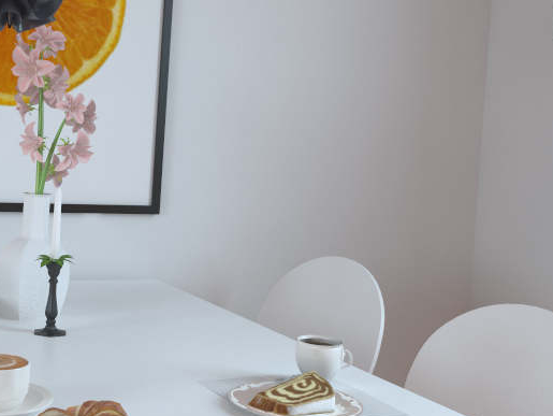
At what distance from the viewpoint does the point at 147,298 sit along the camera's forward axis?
2123 millimetres

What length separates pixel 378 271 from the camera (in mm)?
2773

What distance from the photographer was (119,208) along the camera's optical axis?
232cm

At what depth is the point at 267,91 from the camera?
2.52 m

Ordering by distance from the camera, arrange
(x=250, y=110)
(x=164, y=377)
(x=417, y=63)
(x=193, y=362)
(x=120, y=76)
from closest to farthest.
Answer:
(x=164, y=377) < (x=193, y=362) < (x=120, y=76) < (x=250, y=110) < (x=417, y=63)

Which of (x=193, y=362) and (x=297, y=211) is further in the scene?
(x=297, y=211)

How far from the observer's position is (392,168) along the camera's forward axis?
276 cm

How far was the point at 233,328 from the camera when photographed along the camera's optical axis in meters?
1.89

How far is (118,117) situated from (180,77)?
20cm

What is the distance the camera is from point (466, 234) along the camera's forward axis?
2.93m

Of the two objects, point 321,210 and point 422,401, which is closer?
point 422,401

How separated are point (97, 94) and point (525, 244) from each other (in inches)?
50.8

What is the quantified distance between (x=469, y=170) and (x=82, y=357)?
1.65 metres

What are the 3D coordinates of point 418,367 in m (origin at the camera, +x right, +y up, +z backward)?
(0.28, -0.31, -1.95)

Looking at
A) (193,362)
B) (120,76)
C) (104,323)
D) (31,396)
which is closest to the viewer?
(31,396)

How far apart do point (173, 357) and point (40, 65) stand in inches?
24.3

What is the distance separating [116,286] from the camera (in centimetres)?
224

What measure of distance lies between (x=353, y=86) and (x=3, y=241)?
106 centimetres

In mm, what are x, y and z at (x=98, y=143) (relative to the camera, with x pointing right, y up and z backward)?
(-432, 156, -2280)

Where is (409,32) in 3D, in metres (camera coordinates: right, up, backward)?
(0.38, 0.50, -2.74)

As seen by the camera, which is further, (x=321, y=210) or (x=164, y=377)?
(x=321, y=210)

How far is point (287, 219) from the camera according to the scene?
2.60m

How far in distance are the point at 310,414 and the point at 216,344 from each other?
0.41 meters
